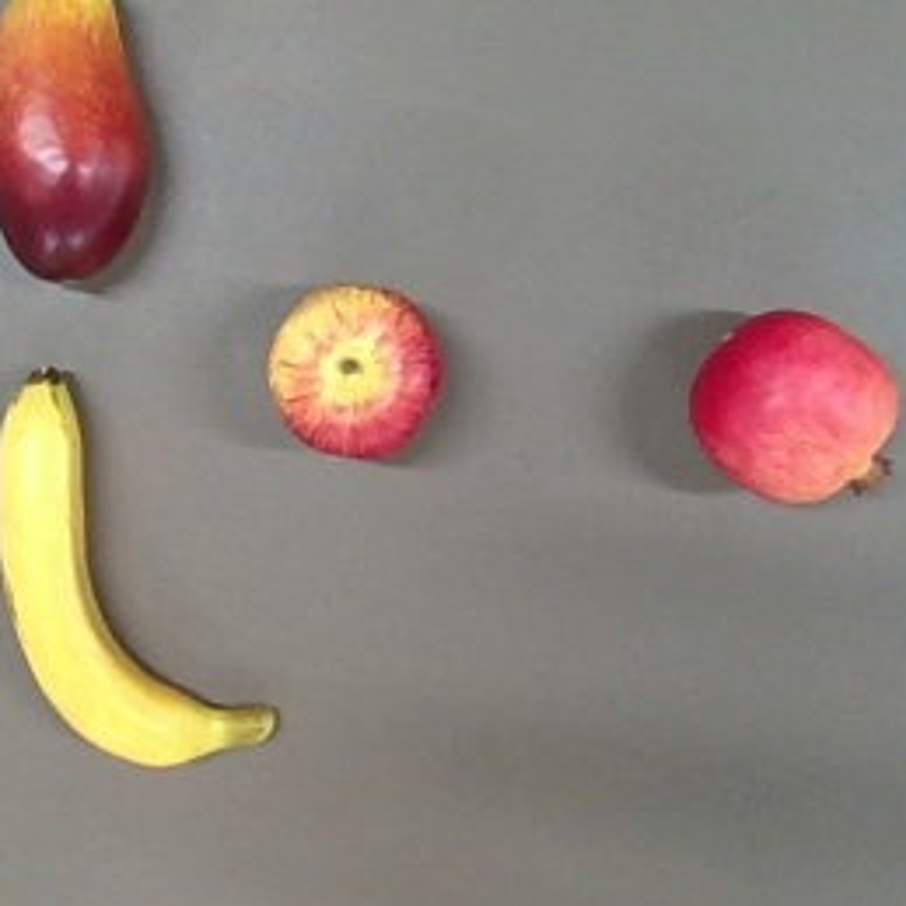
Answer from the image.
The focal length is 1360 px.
The apple @ [355, 369] is approximately 7.0 cm in width.
Of the two, the banana @ [145, 718] and the pinkish-red round fruit @ [795, 404], the one nearest the camera is the pinkish-red round fruit.
The real-world width of the pinkish-red round fruit @ [795, 404] is close to 7.8 cm.
